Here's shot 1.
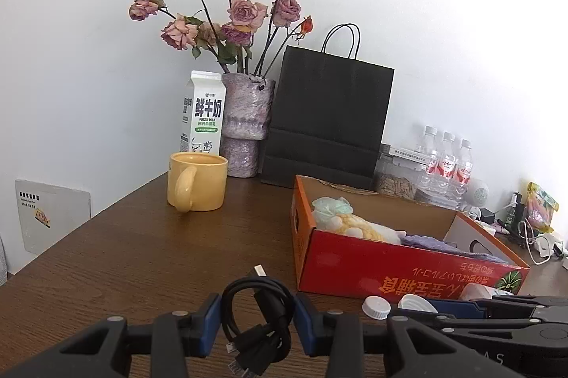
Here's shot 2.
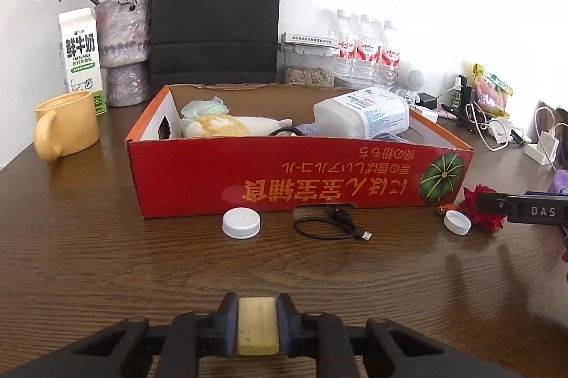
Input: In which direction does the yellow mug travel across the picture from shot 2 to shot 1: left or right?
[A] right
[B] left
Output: [A]
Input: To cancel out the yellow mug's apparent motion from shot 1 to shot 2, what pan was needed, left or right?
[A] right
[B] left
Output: [B]
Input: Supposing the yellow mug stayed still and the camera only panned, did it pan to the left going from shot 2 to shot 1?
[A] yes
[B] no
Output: [A]
